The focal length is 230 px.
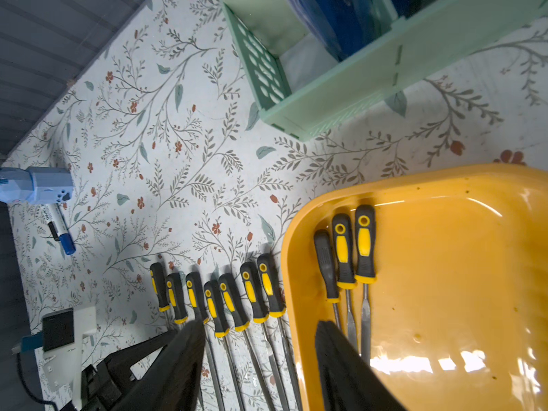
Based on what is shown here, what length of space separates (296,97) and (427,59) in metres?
0.10

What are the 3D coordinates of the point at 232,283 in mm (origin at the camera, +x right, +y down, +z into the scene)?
(-50, 86, 270)

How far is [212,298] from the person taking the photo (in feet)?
0.91

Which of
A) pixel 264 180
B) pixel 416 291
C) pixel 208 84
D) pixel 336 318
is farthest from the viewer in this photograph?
pixel 208 84

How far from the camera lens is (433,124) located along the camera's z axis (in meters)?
0.19

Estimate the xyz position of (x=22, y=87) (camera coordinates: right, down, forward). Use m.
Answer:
(-0.491, -0.214, 0.418)

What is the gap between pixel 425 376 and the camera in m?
0.20

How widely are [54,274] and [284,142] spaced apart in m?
0.57

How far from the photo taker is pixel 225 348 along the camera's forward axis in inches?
11.27

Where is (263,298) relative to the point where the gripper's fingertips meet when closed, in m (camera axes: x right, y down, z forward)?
(-0.008, 0.049, 0.165)

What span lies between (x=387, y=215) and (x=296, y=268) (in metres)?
0.09

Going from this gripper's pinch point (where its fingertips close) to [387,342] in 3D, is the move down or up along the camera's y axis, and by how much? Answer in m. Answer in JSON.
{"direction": "down", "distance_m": 0.063}

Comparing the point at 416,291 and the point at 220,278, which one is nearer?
the point at 416,291

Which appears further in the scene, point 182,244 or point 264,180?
point 182,244

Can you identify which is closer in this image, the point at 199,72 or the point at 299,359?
the point at 299,359

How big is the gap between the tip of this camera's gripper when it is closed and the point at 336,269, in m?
0.14

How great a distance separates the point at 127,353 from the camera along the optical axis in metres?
0.28

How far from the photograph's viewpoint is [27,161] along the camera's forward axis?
49.8 cm

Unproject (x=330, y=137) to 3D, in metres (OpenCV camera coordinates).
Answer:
(0.053, -0.060, 0.221)

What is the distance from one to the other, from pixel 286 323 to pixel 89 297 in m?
0.40

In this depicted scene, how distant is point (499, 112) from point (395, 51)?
10.3 centimetres

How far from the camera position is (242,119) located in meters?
0.26

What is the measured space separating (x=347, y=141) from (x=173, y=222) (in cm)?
24.3

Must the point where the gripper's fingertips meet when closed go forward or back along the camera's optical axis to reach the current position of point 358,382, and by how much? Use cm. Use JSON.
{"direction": "back", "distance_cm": 3.2}

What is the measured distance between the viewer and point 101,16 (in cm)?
34.1

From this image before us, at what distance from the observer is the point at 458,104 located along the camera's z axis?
18.0 centimetres

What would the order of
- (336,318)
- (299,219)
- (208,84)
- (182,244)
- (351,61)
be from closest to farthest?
(351,61)
(299,219)
(336,318)
(208,84)
(182,244)
